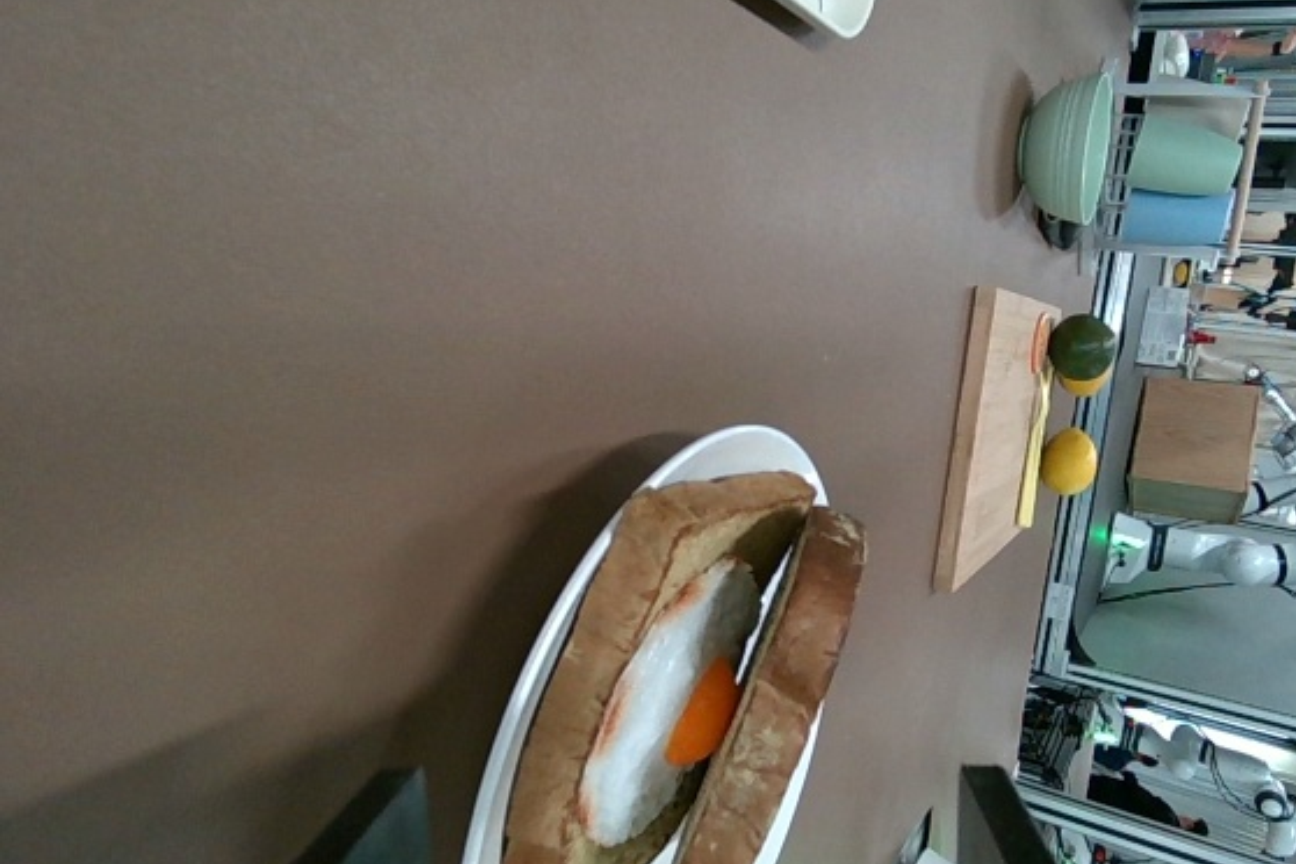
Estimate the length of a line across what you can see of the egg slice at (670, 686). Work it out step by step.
Real size ≈ 8.8 cm
Edges: (597, 842), (731, 559)
Size in the image = √((731 - 597)² + (842 - 559)²) = 313 px
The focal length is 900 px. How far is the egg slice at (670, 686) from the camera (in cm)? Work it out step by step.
Distance = focal length · real size / size in the image = 900 · 8.8 / 313 = 25.3 cm
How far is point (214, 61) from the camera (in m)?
0.155
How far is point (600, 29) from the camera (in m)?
0.244
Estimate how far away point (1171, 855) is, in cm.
136.1
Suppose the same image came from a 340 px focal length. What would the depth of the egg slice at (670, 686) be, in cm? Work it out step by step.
Distance = focal length · real size / size in the image = 340 · 8.8 / 313 = 9.6 cm
